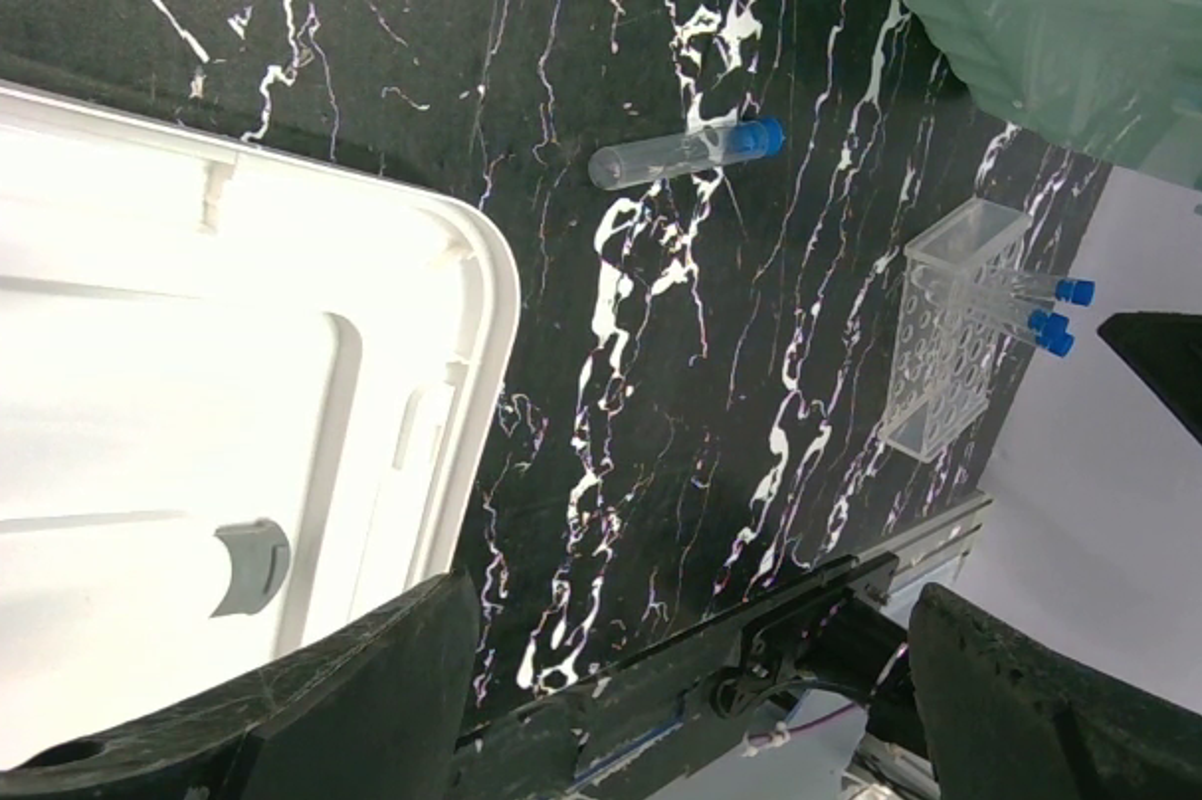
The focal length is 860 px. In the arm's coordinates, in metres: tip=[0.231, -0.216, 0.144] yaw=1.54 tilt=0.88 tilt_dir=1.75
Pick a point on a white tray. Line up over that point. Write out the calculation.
White tray: pixel (113, 397)
Where the gripper would land: (306, 339)
Offset right in the image: about -0.043 m
Offset up in the image: about 0.005 m (as if seen from straight overhead; perspective puts the point's pixel below the landing spot)
Image right, in the arm's axes = (cos(yaw), sin(yaw)) = (cos(1.54), sin(1.54)) = (0.031, 1.000)
Image up, in the arm's axes = (-sin(yaw), cos(yaw)) = (-1.000, 0.031)
Move = offset right * image right + offset up * image up = -0.043 * (0.031, 1.000) + 0.005 * (-1.000, 0.031) = (-0.006, -0.043) m
New position = tip + move = (0.231, -0.216) + (-0.006, -0.043) = (0.225, -0.259) m
Length of the move = sqrt((-0.006)^2 + (-0.043)^2) = 0.043 m
Lined up already (within 0.02 m)? 0.043 >= 0.02, so no
